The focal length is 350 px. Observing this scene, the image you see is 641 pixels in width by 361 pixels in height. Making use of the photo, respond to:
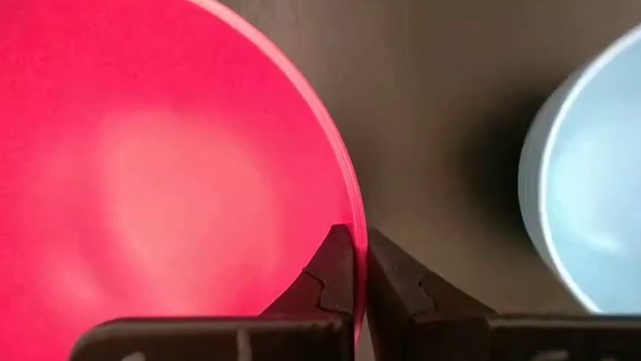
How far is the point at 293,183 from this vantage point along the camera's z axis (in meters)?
0.129

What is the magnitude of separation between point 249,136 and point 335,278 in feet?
0.252

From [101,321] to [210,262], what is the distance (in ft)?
0.172

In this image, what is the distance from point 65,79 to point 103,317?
0.316 ft

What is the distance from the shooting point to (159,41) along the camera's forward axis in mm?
113

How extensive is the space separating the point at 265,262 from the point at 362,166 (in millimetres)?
102

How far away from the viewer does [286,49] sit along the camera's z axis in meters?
0.215

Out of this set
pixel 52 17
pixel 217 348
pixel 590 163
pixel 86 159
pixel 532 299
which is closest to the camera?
pixel 217 348

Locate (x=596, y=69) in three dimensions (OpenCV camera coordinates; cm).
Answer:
(10.6, -4.3, 13.3)

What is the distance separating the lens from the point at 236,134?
0.442 ft

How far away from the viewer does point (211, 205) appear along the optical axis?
14.6 centimetres

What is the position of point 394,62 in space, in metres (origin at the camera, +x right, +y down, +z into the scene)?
(0.045, -0.072, 0.213)

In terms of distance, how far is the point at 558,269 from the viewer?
0.145 meters

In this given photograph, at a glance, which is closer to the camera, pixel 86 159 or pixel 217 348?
pixel 217 348

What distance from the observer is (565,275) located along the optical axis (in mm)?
144

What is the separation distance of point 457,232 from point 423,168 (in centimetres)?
4.8

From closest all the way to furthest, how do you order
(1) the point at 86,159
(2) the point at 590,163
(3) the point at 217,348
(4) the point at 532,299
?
(3) the point at 217,348, (1) the point at 86,159, (2) the point at 590,163, (4) the point at 532,299

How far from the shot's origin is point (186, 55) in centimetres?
11.6

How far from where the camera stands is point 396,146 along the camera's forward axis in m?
0.219

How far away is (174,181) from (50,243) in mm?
56

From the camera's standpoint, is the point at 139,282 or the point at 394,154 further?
the point at 394,154

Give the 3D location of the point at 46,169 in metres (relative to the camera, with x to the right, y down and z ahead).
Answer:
(-0.110, -0.004, 0.140)
